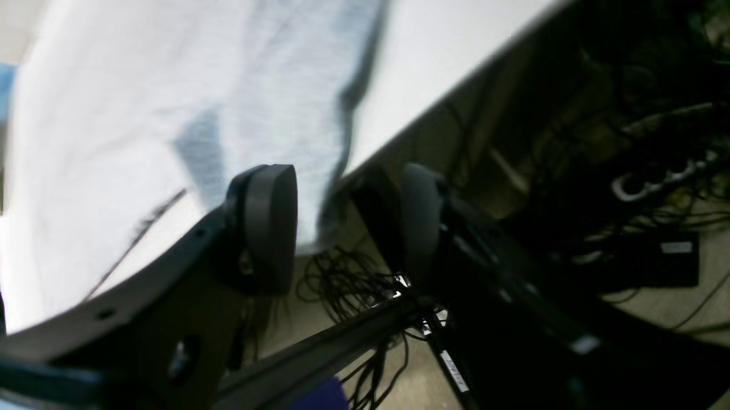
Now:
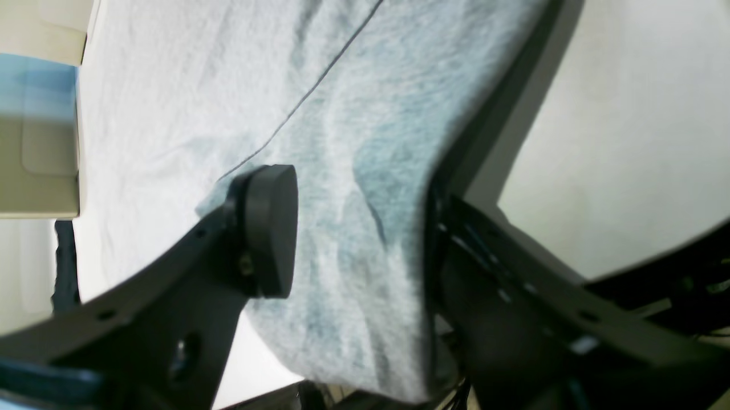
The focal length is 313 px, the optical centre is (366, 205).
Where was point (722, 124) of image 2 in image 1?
[457, 75]
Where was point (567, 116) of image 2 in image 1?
[405, 77]
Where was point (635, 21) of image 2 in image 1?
[429, 34]
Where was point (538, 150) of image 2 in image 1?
[394, 94]
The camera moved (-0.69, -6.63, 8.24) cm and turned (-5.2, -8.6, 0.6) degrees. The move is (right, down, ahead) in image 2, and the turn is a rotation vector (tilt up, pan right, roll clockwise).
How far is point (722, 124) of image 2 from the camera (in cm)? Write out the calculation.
In image 1: (457, 75)
Lens distortion: too large to triangulate
Estimated depth: about 6.7 cm
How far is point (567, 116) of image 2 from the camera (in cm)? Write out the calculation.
In image 1: (405, 77)
Lens distortion: small
Without the rotation = (405, 77) rotated by (5.2, 8.6, -0.6) degrees = (455, 37)
Parallax in x = 455 - 567 = -112 px
Pixels from centre = 455 - 366 = 89 px
Depth = (focal length * move right - pixels from centre * move ahead) / parallax = (313 * (-0.69) - 89 * 8.24) / (-112) = (-215.97 - 733.36) / (-112) = -949.33 / (-112) = 8.5 cm
